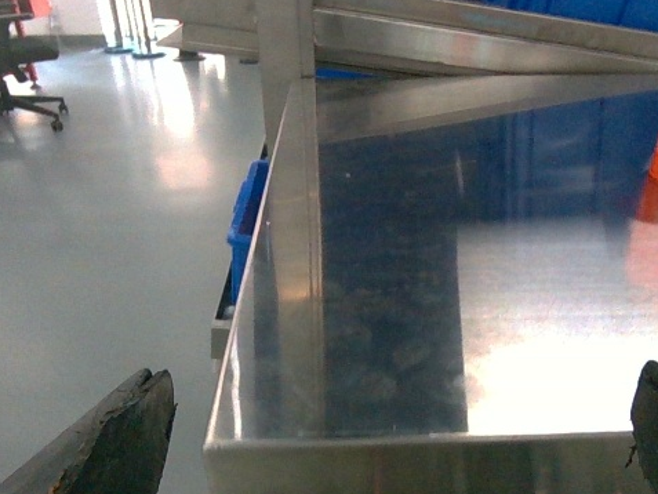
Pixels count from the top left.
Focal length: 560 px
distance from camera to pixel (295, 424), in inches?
7.9 in

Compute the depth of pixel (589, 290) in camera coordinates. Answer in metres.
0.269 m

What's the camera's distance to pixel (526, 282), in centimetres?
27.7 cm

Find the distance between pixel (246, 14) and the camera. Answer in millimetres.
685 mm

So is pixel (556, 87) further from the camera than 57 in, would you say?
no

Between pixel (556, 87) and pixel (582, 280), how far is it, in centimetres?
42.6 cm

